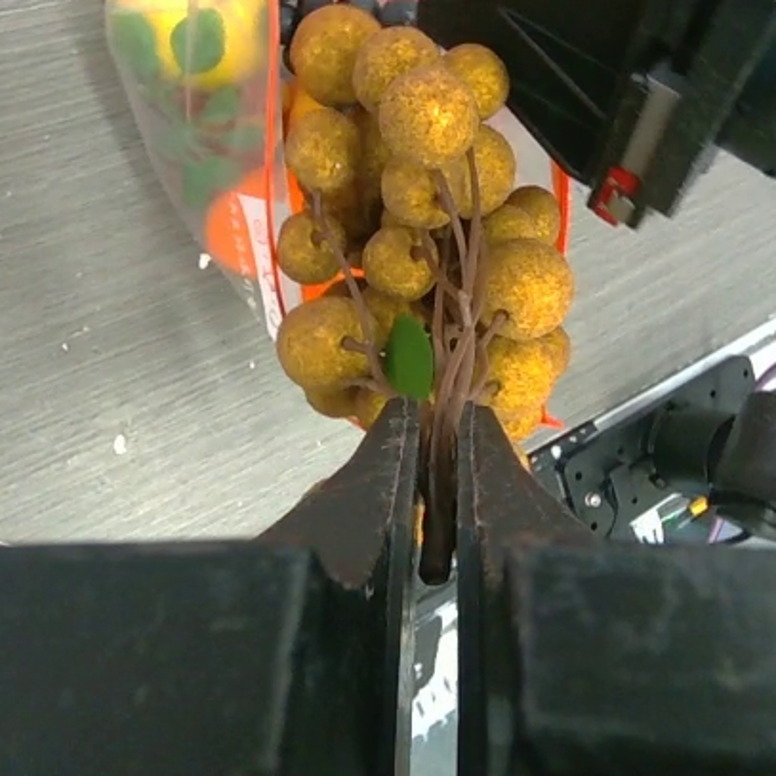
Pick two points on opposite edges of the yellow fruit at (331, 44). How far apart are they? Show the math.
Real size ≈ 2.6 cm
Edge pixels: (314, 98), (345, 4)
Apparent size = √((345 − 314)² + (98 − 4)²) = 99 px
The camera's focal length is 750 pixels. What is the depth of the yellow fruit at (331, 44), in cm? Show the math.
Distance from the camera = focal length × real size / apparent size = 750 × 2.6 / 99 = 19.7 cm
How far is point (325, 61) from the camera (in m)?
0.195
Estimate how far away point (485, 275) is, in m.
0.179
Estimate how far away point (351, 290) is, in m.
0.186
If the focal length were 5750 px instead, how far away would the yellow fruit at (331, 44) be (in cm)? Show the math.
Distance from the camera = focal length × real size / apparent size = 5750 × 2.6 / 99 = 151.0 cm
